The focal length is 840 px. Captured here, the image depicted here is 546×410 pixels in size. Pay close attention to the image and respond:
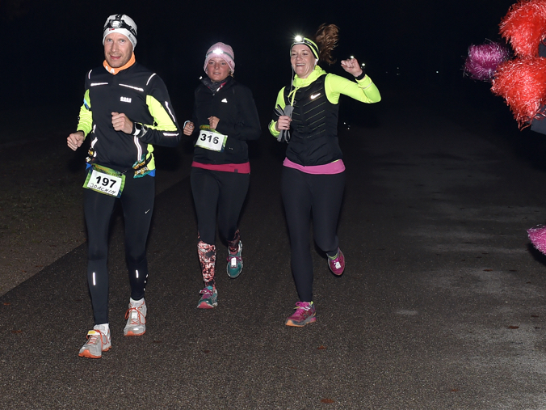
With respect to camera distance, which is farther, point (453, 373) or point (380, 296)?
point (380, 296)

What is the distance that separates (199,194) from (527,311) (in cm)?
277

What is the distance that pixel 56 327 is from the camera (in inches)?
242

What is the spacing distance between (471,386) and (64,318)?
303 cm

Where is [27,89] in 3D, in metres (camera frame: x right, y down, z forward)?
(-10.62, -4.98, 35.66)

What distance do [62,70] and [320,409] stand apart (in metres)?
37.1

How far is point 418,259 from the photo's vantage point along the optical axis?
8833 millimetres

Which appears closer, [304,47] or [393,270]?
[304,47]

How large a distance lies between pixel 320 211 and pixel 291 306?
93 cm

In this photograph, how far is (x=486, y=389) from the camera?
5.15m

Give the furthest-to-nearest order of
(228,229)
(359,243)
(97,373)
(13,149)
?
1. (13,149)
2. (359,243)
3. (228,229)
4. (97,373)

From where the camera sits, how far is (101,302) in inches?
221

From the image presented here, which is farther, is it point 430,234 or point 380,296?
point 430,234

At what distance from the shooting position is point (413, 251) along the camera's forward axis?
9238mm

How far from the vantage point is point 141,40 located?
49.1 meters

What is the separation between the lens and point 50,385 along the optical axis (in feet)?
16.4

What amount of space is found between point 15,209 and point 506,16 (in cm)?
823

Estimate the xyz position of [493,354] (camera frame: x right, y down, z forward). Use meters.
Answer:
(1.46, 0.99, 5.81)

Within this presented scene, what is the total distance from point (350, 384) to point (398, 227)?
5.61 meters

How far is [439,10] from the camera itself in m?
58.6

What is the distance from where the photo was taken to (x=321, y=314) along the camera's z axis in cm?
671

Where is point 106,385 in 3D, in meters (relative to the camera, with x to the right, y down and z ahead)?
(-0.99, 1.07, 5.03)

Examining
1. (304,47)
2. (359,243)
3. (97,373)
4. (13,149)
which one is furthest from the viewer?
(13,149)
